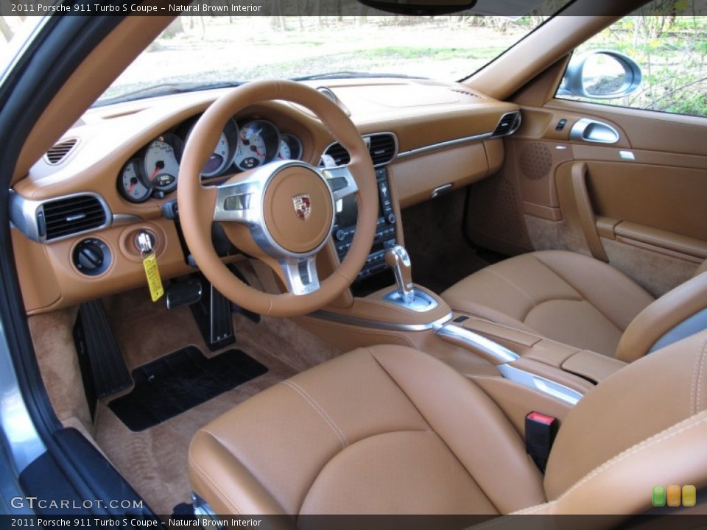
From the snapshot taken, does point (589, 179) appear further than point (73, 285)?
Yes

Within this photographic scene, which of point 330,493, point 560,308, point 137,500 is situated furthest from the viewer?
point 560,308

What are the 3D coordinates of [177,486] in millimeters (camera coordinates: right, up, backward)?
(-558, -706, -1856)

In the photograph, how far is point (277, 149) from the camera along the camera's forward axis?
6.07 ft

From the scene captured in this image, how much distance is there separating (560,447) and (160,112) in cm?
134

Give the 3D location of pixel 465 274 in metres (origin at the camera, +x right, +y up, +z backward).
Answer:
(0.61, -0.05, -3.18)

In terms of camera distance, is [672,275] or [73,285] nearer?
[73,285]

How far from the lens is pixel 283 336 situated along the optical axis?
95.4 inches

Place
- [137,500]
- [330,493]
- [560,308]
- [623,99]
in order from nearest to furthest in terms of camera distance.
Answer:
1. [330,493]
2. [137,500]
3. [560,308]
4. [623,99]

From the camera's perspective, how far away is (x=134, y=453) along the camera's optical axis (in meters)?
1.98

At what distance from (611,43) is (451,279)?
1328mm

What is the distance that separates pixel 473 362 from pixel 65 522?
1.13 m

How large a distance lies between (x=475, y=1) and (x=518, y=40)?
109 centimetres

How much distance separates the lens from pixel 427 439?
141cm

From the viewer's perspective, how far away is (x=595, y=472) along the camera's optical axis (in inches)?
26.8

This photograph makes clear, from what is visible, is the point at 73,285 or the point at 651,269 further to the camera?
the point at 651,269

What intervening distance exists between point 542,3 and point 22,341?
2203 millimetres

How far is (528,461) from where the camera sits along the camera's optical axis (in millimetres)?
1314

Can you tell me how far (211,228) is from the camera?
1556mm

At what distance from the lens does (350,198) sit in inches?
84.0

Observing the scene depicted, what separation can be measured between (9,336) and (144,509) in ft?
1.93

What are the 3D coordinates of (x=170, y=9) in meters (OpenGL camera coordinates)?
(-0.30, 0.42, -0.95)

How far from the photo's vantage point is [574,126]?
2584mm
